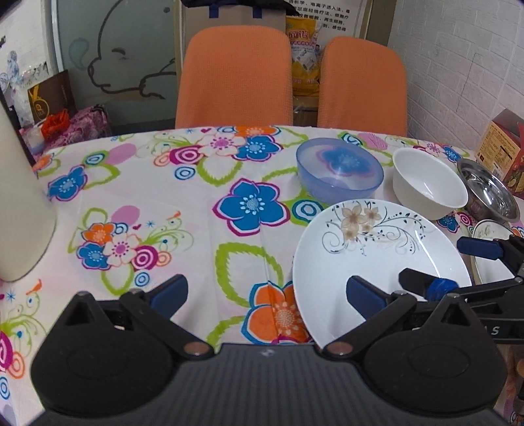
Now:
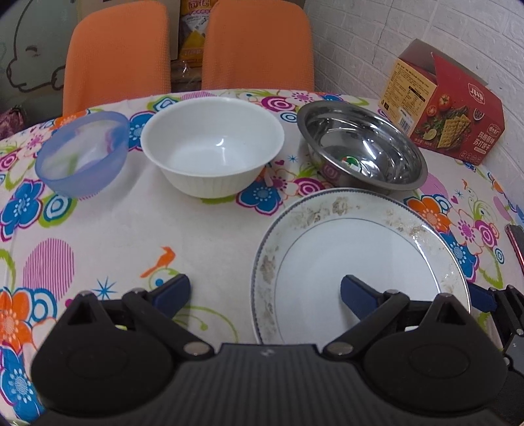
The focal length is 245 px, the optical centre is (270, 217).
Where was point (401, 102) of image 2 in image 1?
[493, 157]
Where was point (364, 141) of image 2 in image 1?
[484, 189]
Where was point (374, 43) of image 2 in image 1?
[457, 93]
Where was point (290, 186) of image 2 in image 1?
[456, 218]
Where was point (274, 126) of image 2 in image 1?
[456, 180]
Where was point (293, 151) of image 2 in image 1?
hidden
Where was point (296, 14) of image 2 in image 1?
[394, 61]
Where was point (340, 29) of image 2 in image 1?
[425, 75]
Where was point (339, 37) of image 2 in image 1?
[424, 82]
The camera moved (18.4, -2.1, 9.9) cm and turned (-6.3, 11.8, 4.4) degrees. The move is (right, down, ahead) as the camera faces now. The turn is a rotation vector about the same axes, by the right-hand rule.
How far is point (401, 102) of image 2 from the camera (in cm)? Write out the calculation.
In image 1: (493, 157)
Lens distortion: too large to triangulate
Estimated depth ≈ 32.6 cm
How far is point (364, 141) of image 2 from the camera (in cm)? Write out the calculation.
In image 1: (484, 189)
Lens distortion: too large to triangulate
Estimated depth ≈ 25.2 cm
